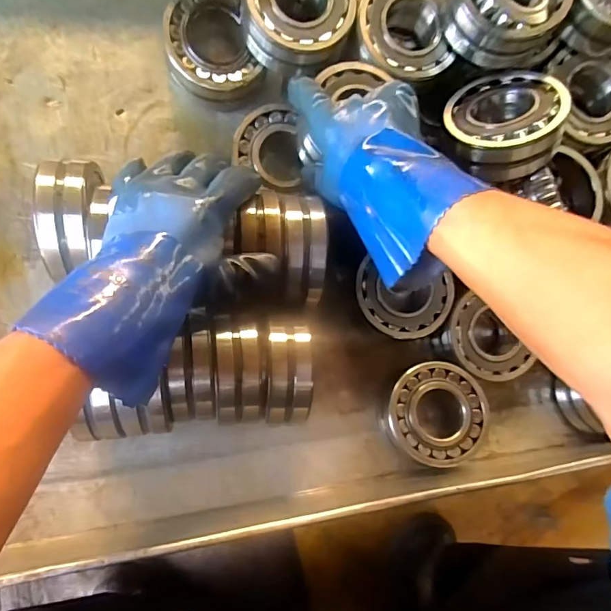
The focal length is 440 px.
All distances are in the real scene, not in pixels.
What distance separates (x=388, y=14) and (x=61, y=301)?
45.5cm

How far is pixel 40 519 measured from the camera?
1.368ft

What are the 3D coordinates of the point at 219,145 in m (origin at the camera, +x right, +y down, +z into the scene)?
(-0.104, -0.182, 0.541)

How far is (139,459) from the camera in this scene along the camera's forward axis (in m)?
0.442

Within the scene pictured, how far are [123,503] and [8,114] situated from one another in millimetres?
442

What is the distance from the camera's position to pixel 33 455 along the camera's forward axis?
23.7cm

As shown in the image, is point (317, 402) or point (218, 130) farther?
point (218, 130)

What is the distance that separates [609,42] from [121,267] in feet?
1.905

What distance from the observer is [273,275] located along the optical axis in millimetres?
398

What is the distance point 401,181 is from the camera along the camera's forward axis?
1.190ft

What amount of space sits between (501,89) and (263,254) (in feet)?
1.062

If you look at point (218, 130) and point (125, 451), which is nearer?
point (125, 451)

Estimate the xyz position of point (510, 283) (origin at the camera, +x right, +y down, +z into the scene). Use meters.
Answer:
(0.129, -0.011, 0.292)

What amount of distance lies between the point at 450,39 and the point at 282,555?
0.667m

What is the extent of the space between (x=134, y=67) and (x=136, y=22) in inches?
2.01

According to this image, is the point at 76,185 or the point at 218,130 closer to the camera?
the point at 76,185

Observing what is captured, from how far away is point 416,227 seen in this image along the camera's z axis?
1.158ft

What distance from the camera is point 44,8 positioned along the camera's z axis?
0.517 metres

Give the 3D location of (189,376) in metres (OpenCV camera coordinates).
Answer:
(-0.104, 0.065, 0.374)

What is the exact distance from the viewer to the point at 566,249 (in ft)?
0.888

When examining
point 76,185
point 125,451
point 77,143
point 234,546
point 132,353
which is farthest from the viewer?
point 234,546

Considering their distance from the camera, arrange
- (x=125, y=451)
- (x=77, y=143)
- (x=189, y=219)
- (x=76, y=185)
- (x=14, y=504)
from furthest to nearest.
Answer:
1. (x=77, y=143)
2. (x=125, y=451)
3. (x=76, y=185)
4. (x=189, y=219)
5. (x=14, y=504)

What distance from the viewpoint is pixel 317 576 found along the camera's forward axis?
590 mm
